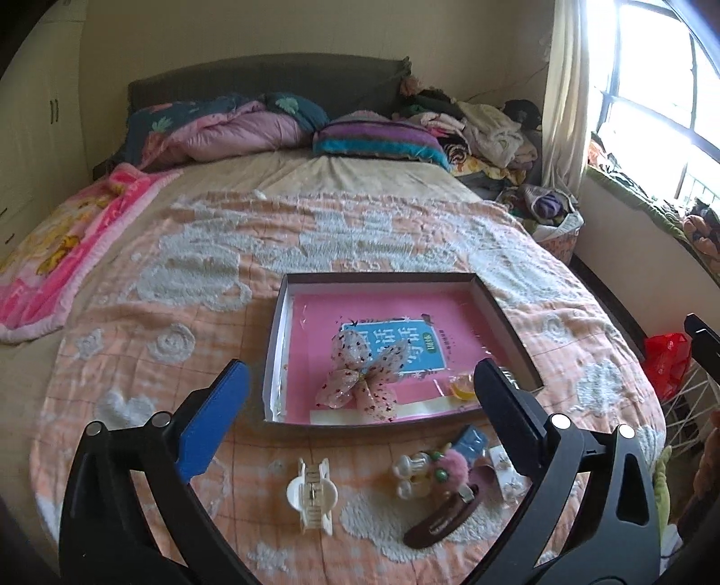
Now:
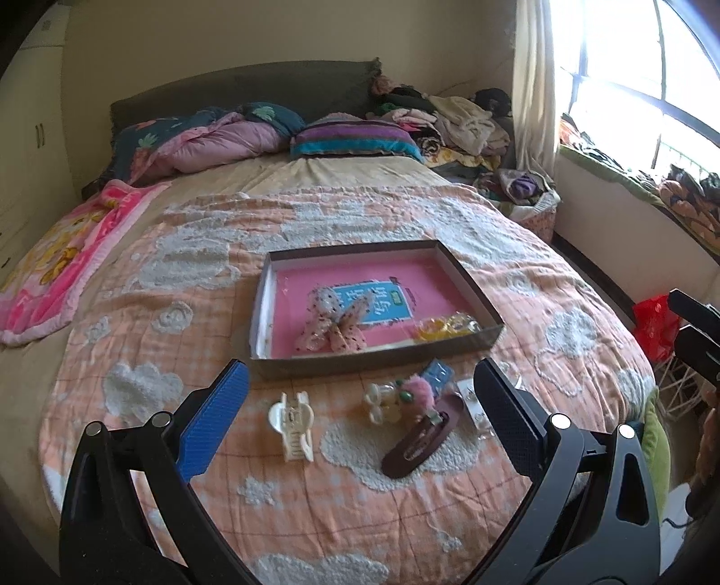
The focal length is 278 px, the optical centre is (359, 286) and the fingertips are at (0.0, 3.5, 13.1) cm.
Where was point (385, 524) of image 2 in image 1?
out of view
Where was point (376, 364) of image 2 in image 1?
[406, 427]
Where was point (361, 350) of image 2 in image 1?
[391, 411]
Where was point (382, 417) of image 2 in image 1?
[410, 492]
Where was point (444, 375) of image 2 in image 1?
[479, 443]
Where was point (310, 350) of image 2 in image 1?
[332, 408]
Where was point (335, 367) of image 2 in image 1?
[361, 432]
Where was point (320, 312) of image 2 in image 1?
[345, 361]
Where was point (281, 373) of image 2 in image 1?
[299, 434]
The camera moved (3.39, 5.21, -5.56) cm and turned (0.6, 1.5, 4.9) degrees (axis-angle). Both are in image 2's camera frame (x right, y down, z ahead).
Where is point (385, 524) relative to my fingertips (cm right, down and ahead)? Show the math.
In image 1: out of view, so can't triangulate
Depth by eye: about 17.8 cm
Right of the camera: about 2.3 cm
Down from the camera: about 21.1 cm
Offset = (right, down, depth) - fingertips = (2.3, 21.1, 17.8) - (0.0, 3.5, 13.1) = (2.3, 17.6, 4.7) cm
Between the fingers? no
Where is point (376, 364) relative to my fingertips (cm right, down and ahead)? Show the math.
In image 1: (406, 427)
Lens distortion: too large to triangulate
Depth by eye: about 29.9 cm
Right of the camera: about 1.9 cm
Down from the camera: about 8.7 cm
Offset = (right, down, depth) - fingertips = (1.9, 8.7, 29.9) - (0.0, 3.5, 13.1) = (1.9, 5.2, 16.8) cm
Between the fingers? no
